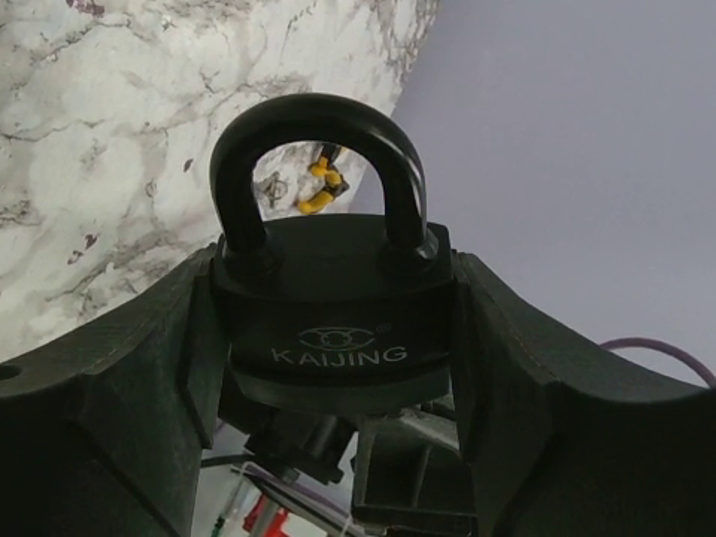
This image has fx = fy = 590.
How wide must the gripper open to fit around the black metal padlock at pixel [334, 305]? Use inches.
2.1
